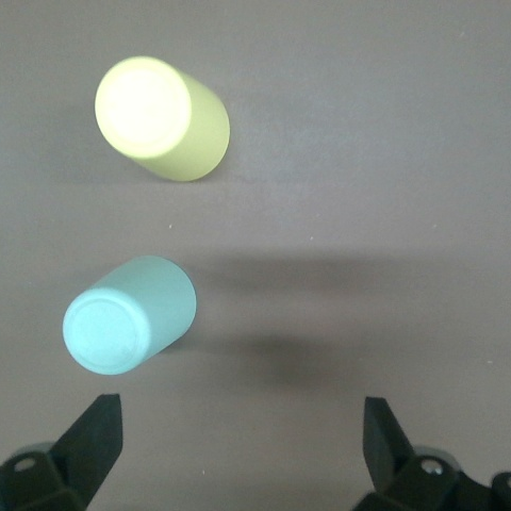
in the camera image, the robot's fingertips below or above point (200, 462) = Above.
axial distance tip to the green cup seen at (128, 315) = 8.7 centimeters.
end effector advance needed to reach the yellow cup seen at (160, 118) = 8.6 centimeters.
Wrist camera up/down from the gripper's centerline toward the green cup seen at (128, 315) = Up.
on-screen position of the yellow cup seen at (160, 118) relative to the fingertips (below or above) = Above.
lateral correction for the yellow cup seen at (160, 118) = Left: 5.3 centimeters.
